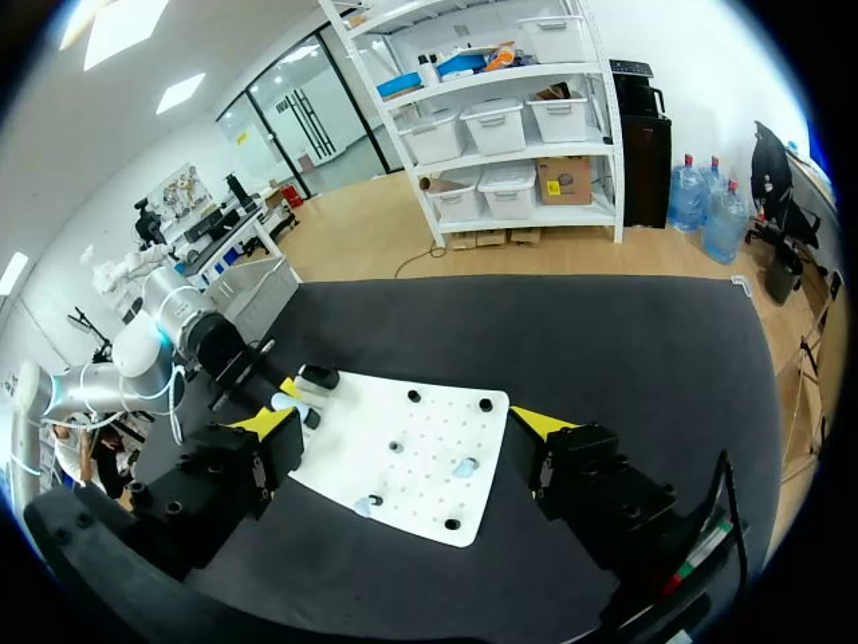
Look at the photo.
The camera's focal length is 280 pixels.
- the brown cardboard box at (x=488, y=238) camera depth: 1665 mm.
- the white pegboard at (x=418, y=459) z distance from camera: 253 mm.
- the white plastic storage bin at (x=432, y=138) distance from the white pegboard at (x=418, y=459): 1433 mm.
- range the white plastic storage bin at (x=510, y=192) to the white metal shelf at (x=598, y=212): 540 mm.
